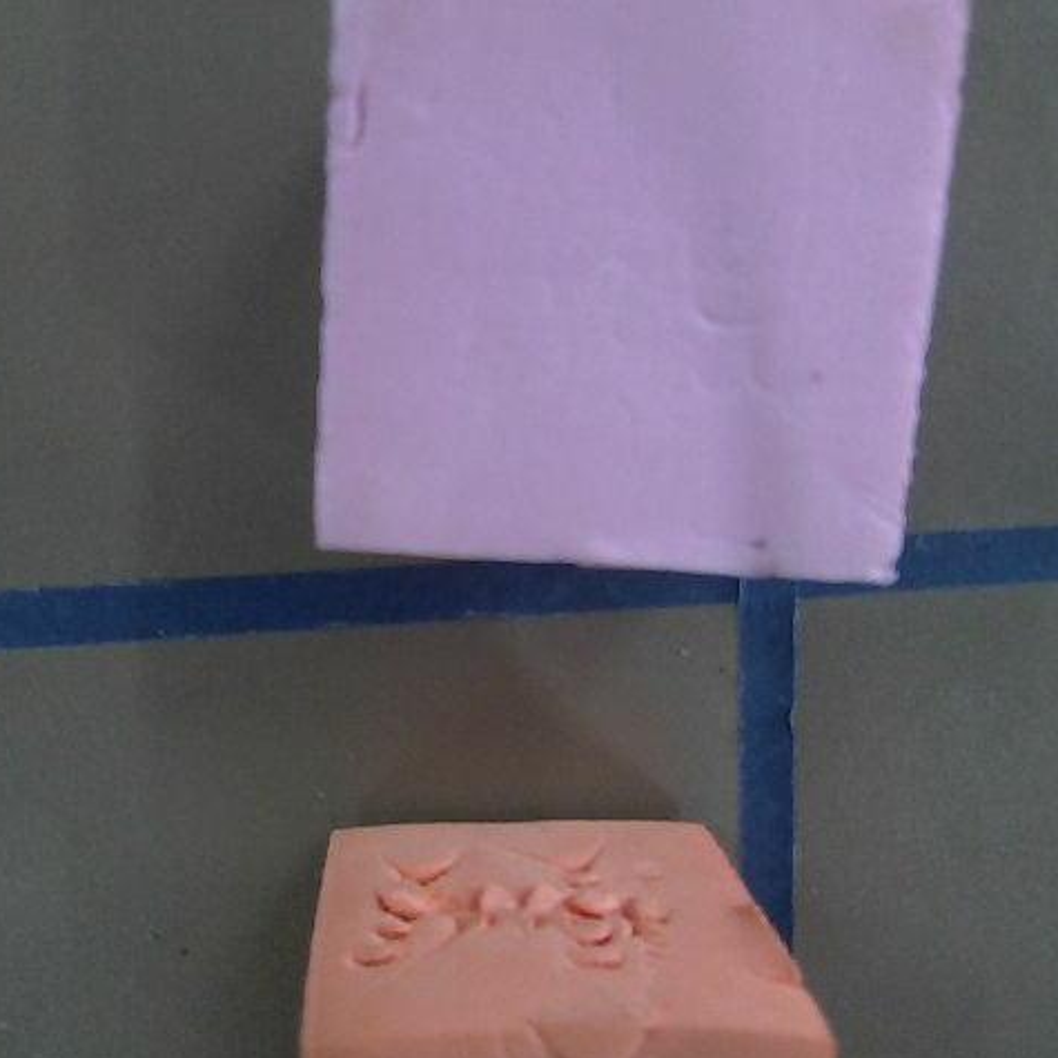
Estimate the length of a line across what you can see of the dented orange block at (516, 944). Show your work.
Physical size ≈ 6.0 cm
Edge pixels: (310, 944), (785, 944)
Size in pixels = 785 - 310 = 475 px
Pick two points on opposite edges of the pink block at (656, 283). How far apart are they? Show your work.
Physical size ≈ 6.2 cm
Edge pixels: (323, 272), (933, 293)
Size in pixels = sqrt((933 - 323)^2 + (293 - 272)^2) = 610 px
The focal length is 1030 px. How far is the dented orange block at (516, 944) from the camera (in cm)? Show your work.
Depth = focal length * physical size / size in pixels = 1030 * 6.0 / 475 = 13.0 cm
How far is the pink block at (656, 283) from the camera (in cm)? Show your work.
Depth = focal length * physical size / size in pixels = 1030 * 6.2 / 610 = 10.5 cm
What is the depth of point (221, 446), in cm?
16.2
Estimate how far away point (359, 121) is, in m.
0.099
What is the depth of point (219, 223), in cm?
15.6
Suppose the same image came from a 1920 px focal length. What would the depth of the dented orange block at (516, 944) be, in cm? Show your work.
Depth = focal length * physical size / size in pixels = 1920 * 6.0 / 475 = 24.3 cm
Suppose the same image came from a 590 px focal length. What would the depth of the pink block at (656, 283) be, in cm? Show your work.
Depth = focal length * physical size / size in pixels = 590 * 6.2 / 610 = 6.0 cm
